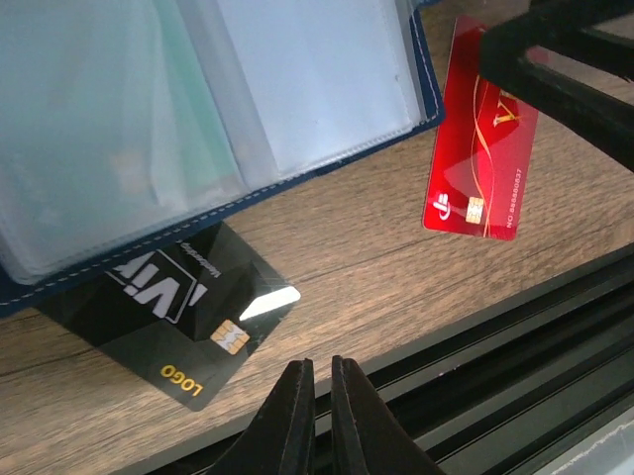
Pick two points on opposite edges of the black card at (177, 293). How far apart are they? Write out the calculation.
Actual size ≈ 5.3 cm
Edges: (118, 361), (232, 232)
Apparent size = √((232 − 118)² + (361 − 232)²) = 172 px
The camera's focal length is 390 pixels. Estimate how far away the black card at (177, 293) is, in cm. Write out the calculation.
Distance from the camera = focal length × actual size / apparent size = 390 × 5.3 / 172 = 12.0 cm
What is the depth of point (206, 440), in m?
0.14
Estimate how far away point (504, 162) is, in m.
0.17
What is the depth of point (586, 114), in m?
0.11
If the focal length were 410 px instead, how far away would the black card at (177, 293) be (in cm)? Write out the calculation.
Distance from the camera = focal length × actual size / apparent size = 410 × 5.3 / 172 = 12.6 cm
